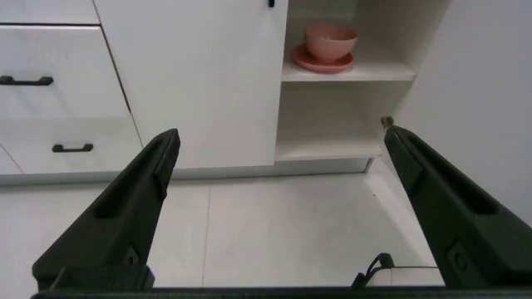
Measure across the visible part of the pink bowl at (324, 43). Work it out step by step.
Physical size ≈ 12.8 cm
Edges: (305, 43), (354, 43)
Size in the image = 354 - 305 = 49 px
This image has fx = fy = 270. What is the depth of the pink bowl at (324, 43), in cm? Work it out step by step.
Depth = focal length · physical size / size in the image = 270 · 12.8 / 49 = 70.5 cm
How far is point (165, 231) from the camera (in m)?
0.81
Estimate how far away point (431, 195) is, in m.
0.10
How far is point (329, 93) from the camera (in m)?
1.12
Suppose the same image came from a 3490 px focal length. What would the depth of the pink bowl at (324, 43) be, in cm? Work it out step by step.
Depth = focal length · physical size / size in the image = 3490 · 12.8 / 49 = 911.7 cm
